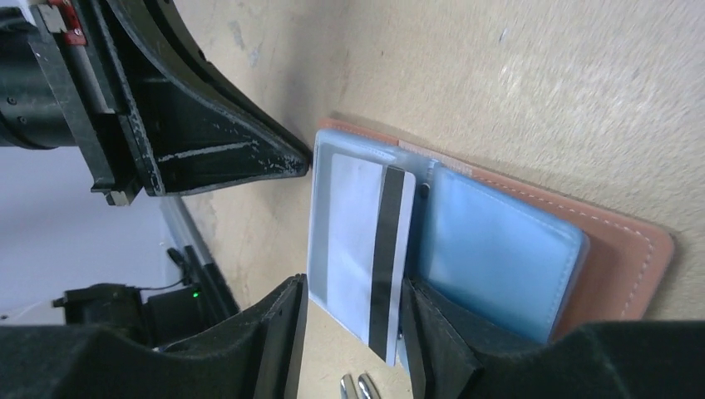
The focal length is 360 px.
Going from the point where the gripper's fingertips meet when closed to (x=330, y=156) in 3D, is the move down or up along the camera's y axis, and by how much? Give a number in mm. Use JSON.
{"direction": "up", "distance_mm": 58}

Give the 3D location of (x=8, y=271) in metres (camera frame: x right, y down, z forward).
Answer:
(-0.561, 0.108, 0.572)

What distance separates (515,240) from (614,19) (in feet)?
0.212

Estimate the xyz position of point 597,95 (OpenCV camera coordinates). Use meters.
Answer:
(0.066, -0.030, 0.099)

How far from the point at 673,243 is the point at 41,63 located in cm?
22.6

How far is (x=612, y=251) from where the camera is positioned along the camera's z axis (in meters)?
0.100

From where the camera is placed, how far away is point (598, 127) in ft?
0.326

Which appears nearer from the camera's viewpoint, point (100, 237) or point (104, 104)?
point (104, 104)

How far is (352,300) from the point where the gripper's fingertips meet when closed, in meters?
0.027

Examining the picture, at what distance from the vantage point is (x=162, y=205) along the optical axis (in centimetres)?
65.1

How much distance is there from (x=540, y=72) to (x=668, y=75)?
0.104ft

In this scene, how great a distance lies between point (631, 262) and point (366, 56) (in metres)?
0.136

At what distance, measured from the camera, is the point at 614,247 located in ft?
0.326

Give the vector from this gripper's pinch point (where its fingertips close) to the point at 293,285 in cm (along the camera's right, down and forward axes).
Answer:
(-2.0, -0.8, -2.1)

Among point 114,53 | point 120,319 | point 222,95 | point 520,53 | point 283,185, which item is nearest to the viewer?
point 520,53

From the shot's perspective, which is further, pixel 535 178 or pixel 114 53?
pixel 114 53

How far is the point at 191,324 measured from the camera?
42.7 centimetres

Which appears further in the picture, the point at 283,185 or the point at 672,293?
the point at 283,185

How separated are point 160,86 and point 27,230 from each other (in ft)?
1.914

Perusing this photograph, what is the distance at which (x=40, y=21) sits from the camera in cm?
13.7

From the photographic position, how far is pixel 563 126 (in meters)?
0.107

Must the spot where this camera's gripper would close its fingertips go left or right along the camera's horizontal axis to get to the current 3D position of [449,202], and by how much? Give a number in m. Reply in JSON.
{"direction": "right", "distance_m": 0.034}

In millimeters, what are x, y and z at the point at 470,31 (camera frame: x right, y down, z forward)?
(40, -61, 127)

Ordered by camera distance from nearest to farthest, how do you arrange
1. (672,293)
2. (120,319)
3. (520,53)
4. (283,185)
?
1. (672,293)
2. (520,53)
3. (283,185)
4. (120,319)

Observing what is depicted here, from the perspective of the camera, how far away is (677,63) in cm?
8.5

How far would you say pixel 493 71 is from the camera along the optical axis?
122 mm

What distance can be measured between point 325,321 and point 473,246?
0.144 meters
